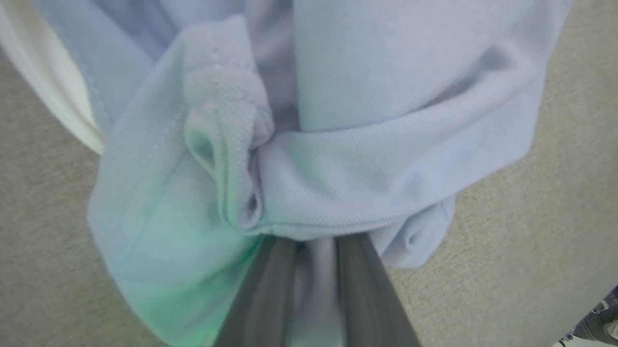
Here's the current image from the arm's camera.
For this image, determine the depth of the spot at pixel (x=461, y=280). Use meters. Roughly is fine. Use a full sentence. The spot at pixel (x=461, y=280) lies at roughly 0.12 meters from the camera.
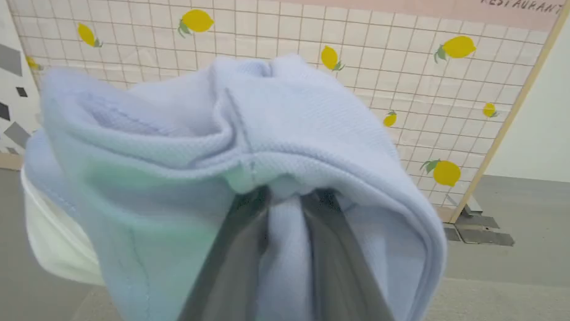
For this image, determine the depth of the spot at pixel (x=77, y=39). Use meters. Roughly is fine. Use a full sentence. The spot at pixel (x=77, y=39) lies at roughly 0.69 meters from the camera.
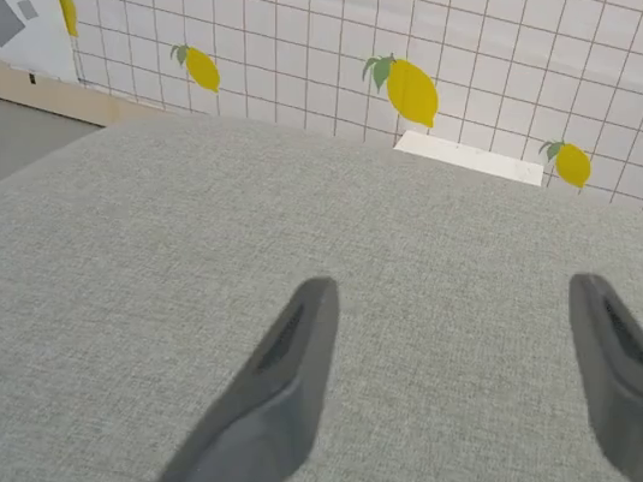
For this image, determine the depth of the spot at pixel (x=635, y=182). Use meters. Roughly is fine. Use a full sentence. The spot at pixel (x=635, y=182) lies at roughly 0.80 meters from the camera.
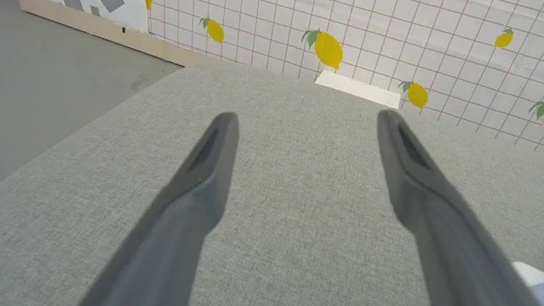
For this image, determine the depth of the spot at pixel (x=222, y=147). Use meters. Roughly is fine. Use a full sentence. The spot at pixel (x=222, y=147) lies at roughly 0.10 meters from the camera.
